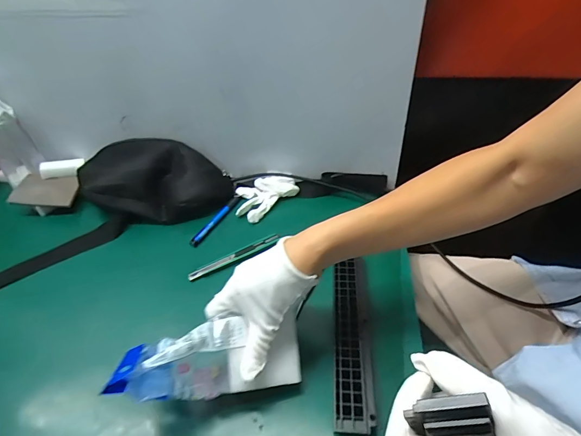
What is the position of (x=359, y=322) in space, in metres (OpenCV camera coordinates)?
(0.080, 0.122, 0.405)

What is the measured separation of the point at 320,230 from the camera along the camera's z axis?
32.3 centimetres

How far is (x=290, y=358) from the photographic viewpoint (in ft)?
1.150

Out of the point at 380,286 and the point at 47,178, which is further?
the point at 47,178

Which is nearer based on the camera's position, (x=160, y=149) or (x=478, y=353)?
(x=478, y=353)

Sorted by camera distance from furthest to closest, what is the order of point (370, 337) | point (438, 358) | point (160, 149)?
1. point (160, 149)
2. point (370, 337)
3. point (438, 358)

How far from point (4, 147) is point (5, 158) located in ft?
0.084

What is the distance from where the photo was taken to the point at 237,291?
0.342m

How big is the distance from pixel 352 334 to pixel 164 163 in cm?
39.5

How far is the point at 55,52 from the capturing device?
506mm

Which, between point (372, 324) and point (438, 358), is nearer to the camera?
point (438, 358)

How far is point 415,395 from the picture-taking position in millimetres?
197

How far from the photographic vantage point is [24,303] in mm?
468

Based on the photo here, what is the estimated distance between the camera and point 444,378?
0.650 ft

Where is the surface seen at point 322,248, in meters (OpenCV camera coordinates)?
(0.028, 0.027, 0.316)

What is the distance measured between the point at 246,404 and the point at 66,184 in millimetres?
506

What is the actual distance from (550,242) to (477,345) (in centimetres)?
21.2

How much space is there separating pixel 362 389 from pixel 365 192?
1.108 ft

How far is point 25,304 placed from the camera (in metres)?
0.466

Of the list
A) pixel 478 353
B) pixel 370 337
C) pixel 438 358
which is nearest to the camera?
pixel 438 358

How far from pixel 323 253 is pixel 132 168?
39.9cm

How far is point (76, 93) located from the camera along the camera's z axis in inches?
22.53

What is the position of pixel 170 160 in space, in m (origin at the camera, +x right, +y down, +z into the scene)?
(-0.195, -0.094, 0.569)
